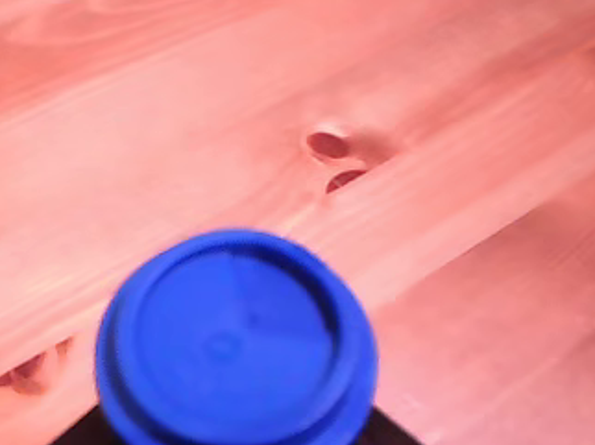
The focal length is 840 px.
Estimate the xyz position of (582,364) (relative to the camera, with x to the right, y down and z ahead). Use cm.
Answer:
(9.5, 4.8, 30.0)

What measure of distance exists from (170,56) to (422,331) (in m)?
0.152

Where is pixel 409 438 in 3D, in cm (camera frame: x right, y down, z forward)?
(1.4, 2.7, 11.0)

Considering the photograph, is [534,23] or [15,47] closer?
[15,47]

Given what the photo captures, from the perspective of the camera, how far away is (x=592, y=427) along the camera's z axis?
28.7 centimetres

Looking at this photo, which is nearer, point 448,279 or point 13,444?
point 13,444

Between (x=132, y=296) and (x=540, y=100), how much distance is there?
305mm

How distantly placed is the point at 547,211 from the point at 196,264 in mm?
258

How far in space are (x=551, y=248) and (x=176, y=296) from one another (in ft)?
0.829

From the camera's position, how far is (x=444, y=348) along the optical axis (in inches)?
11.55

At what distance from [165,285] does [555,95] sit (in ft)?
1.008

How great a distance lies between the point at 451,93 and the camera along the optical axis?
363 mm

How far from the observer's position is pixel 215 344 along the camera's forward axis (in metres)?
0.093

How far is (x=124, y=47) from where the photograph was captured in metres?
0.347

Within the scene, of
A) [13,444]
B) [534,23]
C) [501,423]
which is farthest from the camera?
[534,23]

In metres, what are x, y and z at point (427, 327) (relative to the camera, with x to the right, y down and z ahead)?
(0.044, 0.036, 0.297)

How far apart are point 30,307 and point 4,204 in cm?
4.4

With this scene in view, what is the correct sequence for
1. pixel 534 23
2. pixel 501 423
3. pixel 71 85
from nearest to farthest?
1. pixel 501 423
2. pixel 71 85
3. pixel 534 23

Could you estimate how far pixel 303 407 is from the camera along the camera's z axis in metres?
0.089

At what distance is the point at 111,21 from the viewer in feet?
1.161

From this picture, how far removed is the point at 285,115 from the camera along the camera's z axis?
340 mm

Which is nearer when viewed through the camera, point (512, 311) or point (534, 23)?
point (512, 311)

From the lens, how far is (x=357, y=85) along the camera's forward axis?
357mm
